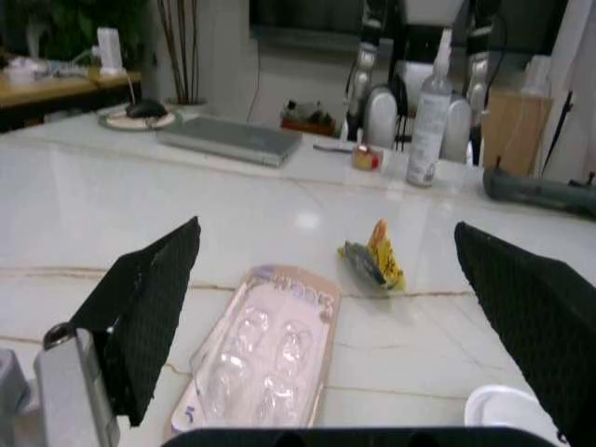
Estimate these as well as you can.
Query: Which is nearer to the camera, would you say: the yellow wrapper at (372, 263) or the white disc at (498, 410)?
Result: the white disc
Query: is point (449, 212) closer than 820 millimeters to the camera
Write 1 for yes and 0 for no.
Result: 1
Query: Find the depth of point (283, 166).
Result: 63.7 centimeters
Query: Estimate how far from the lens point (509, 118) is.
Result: 177.5 centimeters
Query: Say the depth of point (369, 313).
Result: 32.7 centimeters
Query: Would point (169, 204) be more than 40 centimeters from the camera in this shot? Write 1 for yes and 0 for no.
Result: 1
